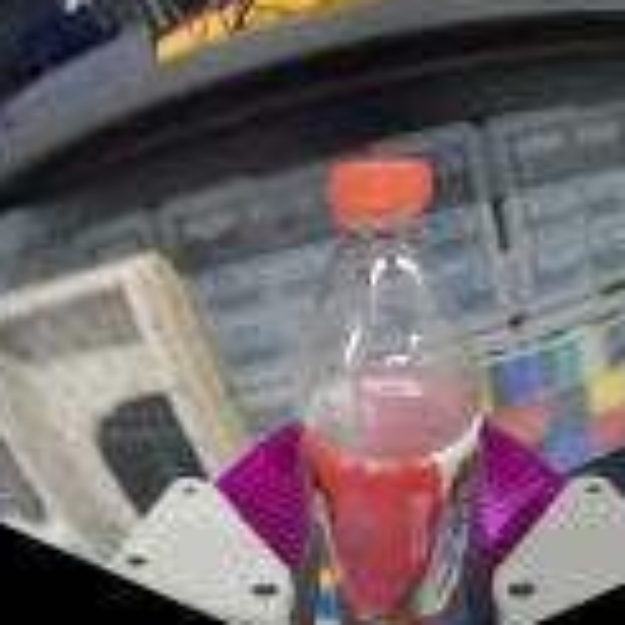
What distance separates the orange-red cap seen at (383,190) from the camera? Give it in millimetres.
Roughly 98 millimetres.
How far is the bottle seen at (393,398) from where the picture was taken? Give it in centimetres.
It's roughly 10.2 centimetres from the lens.
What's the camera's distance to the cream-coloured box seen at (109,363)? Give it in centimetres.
39.7 centimetres.
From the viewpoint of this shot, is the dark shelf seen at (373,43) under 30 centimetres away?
yes
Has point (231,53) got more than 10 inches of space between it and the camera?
no
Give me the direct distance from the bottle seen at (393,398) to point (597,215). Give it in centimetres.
34.8 centimetres or so.
